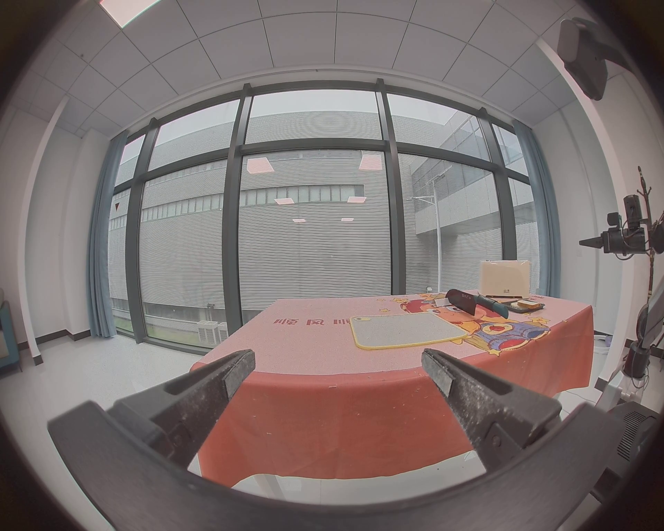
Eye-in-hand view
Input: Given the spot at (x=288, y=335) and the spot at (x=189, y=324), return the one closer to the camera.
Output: The spot at (x=288, y=335)
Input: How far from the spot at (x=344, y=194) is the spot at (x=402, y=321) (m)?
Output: 1.38 meters
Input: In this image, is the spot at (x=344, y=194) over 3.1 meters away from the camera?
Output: No
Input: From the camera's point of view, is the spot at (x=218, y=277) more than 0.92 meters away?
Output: Yes
